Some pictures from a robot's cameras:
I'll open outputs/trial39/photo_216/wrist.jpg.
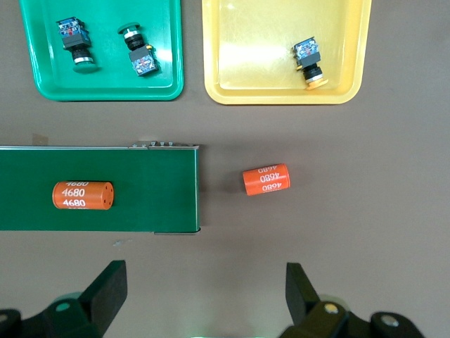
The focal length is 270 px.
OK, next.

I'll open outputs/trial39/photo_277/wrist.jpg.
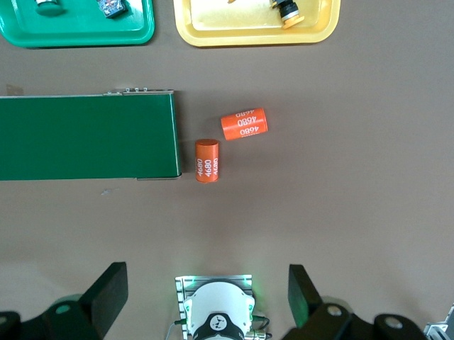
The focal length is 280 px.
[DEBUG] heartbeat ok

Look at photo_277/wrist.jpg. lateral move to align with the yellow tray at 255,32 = right by 6.0 cm
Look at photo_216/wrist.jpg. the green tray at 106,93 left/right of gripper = left
